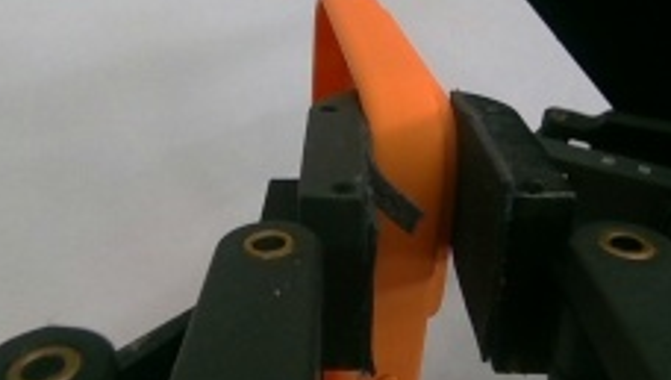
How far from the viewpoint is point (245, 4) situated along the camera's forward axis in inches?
12.07

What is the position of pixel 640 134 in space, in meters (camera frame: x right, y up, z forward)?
(0.095, 0.018, 0.197)

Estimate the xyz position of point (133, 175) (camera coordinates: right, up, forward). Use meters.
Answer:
(-0.074, 0.006, 0.236)

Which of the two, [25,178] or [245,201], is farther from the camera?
[245,201]

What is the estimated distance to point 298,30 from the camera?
0.32m

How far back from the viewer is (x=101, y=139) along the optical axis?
23.5 cm

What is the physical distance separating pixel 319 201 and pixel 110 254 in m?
0.16

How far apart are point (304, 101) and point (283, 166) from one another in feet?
0.13

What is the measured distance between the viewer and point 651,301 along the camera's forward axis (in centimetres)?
6.3

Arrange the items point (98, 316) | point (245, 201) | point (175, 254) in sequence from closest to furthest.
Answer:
1. point (98, 316)
2. point (175, 254)
3. point (245, 201)

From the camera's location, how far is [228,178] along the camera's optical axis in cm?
25.8

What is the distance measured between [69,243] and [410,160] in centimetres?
15.6

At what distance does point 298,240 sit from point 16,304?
0.16m

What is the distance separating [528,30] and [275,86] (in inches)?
9.25

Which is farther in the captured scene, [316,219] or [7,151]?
[7,151]

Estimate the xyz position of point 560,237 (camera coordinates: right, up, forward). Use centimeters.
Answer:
(2.7, -0.6, 7.6)

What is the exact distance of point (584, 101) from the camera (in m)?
0.44

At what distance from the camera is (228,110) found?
0.893 ft

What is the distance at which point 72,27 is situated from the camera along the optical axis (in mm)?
248

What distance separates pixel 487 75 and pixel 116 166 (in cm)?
24.3

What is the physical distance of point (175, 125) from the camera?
25.5 centimetres

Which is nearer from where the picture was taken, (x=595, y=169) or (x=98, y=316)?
(x=595, y=169)

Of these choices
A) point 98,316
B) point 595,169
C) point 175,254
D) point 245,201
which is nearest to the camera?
point 595,169
